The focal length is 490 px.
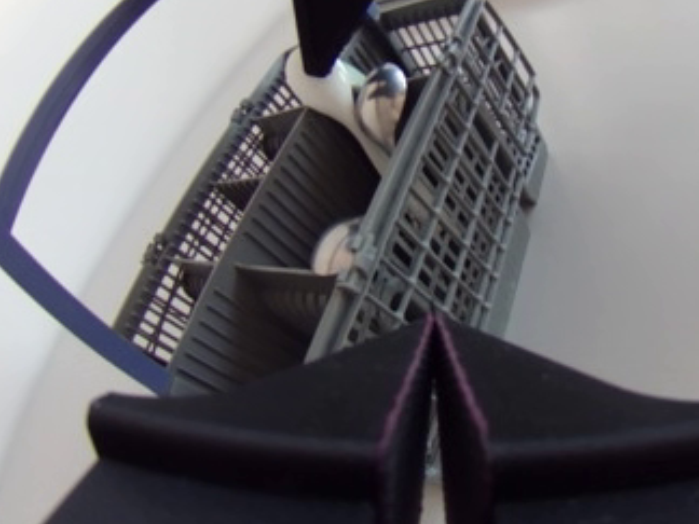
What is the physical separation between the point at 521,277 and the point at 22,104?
677mm

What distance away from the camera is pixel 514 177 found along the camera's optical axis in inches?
9.50

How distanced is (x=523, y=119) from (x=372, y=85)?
0.277 ft

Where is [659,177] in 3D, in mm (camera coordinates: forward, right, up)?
(223, 166, 42)

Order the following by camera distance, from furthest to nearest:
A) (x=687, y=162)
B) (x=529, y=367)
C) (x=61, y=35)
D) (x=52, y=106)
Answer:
(x=61, y=35)
(x=687, y=162)
(x=52, y=106)
(x=529, y=367)

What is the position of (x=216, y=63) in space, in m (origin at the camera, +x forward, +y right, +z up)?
(0.767, -0.237, 0.328)

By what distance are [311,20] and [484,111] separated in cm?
9.0

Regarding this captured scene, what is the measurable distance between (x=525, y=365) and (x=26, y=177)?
0.167 meters

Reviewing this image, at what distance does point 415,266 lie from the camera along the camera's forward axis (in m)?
0.186

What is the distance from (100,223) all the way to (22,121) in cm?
19.3

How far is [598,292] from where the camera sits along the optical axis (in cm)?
21.6

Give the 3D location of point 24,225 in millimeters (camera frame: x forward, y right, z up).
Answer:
(586, -467, 34)

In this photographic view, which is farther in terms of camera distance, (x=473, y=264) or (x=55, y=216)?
(x=55, y=216)

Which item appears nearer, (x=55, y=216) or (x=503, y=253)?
(x=503, y=253)

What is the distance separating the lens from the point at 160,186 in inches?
26.16

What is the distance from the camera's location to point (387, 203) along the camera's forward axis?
178mm

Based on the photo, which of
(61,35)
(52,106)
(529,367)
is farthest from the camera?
(61,35)

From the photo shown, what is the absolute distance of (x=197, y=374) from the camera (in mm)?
214

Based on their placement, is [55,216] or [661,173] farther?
[55,216]

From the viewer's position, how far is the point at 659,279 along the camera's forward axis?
0.199 meters

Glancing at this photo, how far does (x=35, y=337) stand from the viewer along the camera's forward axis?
0.607 metres

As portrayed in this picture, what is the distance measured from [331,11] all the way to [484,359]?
168 mm

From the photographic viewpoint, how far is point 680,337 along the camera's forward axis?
179mm
